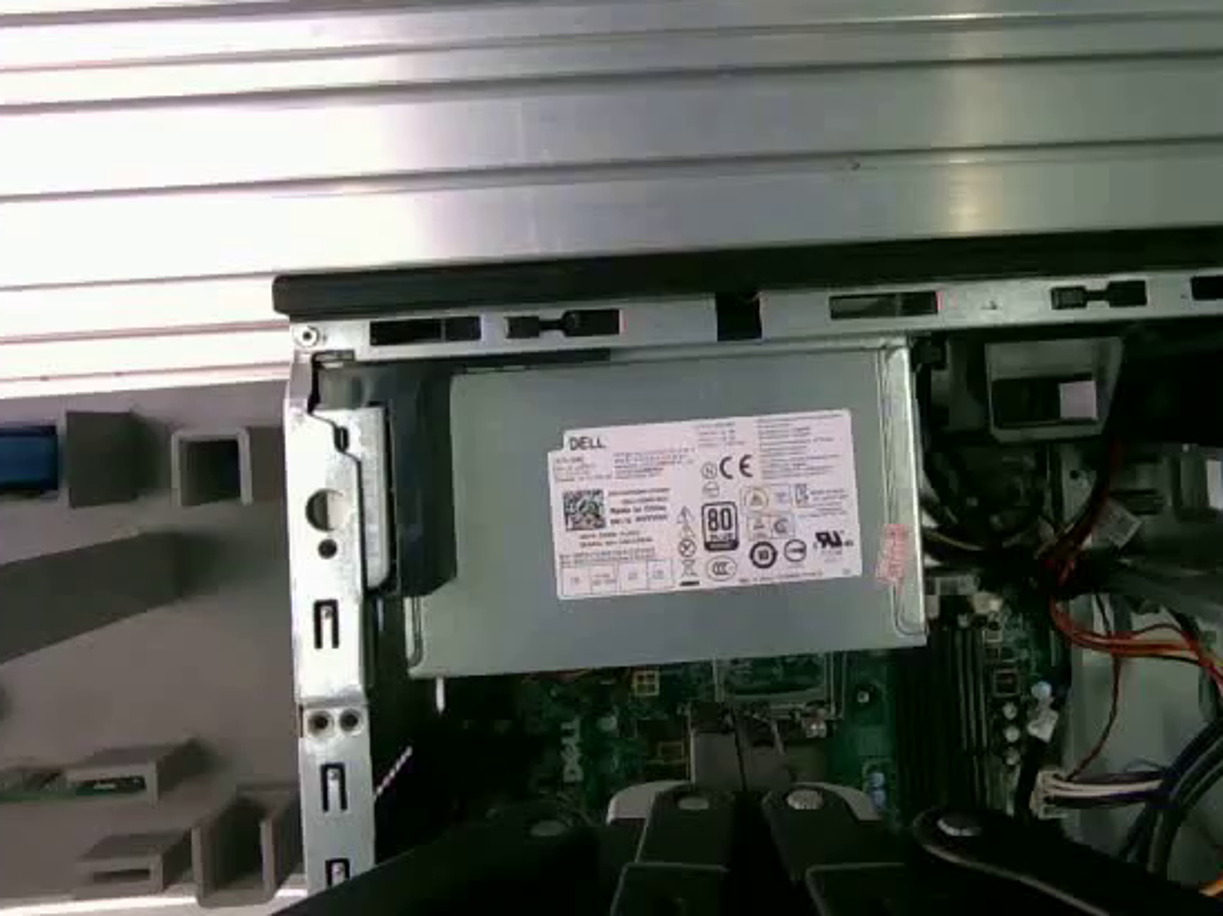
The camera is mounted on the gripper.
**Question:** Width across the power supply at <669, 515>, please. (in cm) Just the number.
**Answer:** 8

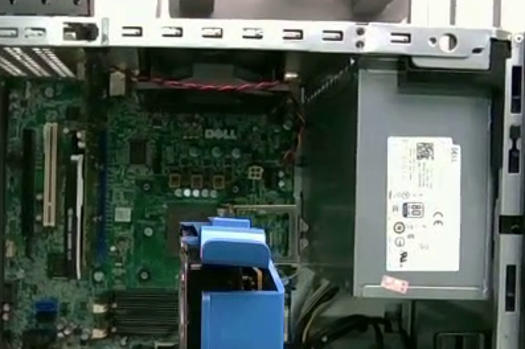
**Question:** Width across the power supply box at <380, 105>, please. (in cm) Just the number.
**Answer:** 8

